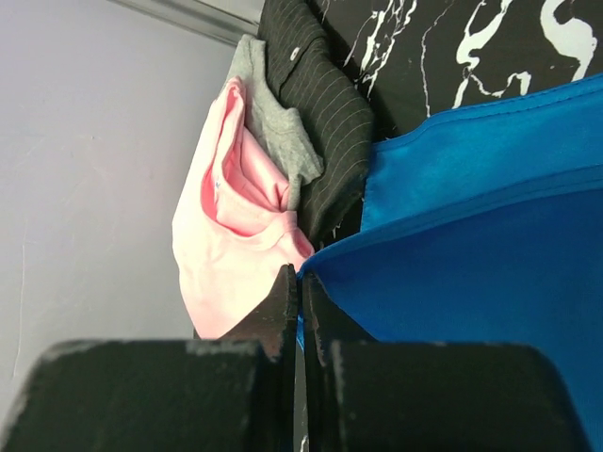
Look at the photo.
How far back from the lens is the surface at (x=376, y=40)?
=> 244 millimetres.
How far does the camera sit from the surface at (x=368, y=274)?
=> 146 millimetres.
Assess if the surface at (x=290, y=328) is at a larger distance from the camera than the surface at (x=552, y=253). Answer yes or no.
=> No.
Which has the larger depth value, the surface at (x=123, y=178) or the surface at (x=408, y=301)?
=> The surface at (x=123, y=178).
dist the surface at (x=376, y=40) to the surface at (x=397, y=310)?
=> 186 millimetres.
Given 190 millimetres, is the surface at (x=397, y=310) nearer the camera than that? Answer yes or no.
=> Yes.
